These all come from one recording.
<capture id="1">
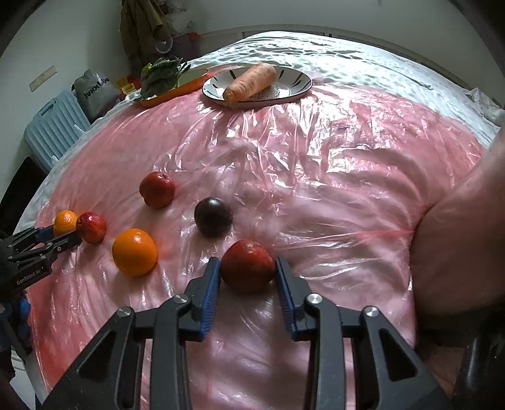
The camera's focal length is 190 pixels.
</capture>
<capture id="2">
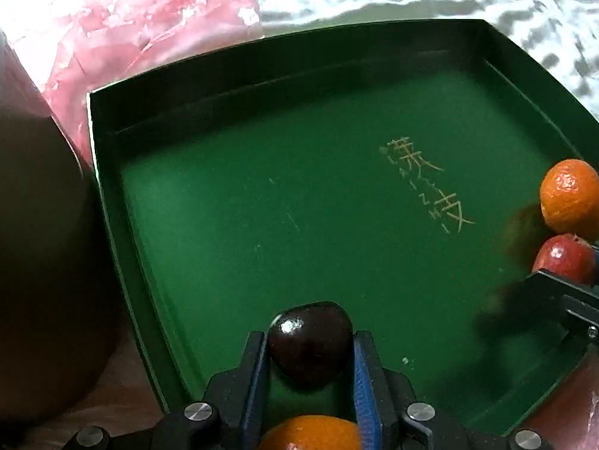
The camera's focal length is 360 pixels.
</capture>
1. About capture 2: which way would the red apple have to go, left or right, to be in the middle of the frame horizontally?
left
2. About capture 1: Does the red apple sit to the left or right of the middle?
left
